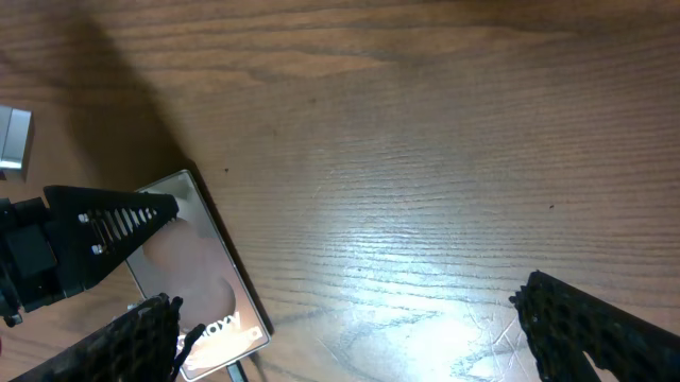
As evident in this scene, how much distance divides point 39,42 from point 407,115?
33.5cm

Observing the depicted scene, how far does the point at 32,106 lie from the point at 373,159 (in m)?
0.333

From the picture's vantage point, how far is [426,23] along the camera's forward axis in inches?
8.49

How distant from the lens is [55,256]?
19.8 cm

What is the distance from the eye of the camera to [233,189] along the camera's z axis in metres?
0.280

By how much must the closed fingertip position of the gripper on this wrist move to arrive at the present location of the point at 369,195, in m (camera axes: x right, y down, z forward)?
(0.023, -0.030, 0.154)

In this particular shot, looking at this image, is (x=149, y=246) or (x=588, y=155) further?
(x=149, y=246)

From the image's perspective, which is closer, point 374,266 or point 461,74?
point 461,74

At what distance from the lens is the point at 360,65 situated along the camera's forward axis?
0.232m

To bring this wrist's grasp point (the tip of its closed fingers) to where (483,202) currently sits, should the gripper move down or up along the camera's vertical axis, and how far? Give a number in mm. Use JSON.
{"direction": "up", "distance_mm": 26}

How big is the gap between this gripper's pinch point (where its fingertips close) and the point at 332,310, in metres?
0.191

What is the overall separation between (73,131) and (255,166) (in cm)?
19.0

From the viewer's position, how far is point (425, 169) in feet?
0.766

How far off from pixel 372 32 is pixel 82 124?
0.274m

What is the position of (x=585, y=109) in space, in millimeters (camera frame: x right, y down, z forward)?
(146, -47, 200)

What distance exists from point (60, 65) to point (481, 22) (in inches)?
13.82

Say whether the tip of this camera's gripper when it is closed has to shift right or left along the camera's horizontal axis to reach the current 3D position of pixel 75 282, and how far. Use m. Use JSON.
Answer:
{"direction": "left", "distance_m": 0.153}

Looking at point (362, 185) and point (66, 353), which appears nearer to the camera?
point (66, 353)

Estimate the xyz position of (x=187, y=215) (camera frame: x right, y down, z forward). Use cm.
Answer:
(-12.4, 2.2, 28.6)

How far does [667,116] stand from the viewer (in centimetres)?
19.0

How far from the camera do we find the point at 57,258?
0.651ft

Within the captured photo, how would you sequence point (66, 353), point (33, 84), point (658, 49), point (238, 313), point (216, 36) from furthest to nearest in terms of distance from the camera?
point (33, 84)
point (238, 313)
point (216, 36)
point (658, 49)
point (66, 353)

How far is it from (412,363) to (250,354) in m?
0.145

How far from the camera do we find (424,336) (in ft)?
0.845

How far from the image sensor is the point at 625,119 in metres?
0.196

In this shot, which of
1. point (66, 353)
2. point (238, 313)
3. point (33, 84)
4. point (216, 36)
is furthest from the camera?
point (33, 84)

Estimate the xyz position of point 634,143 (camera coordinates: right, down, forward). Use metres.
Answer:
(0.172, -0.026, 0.197)
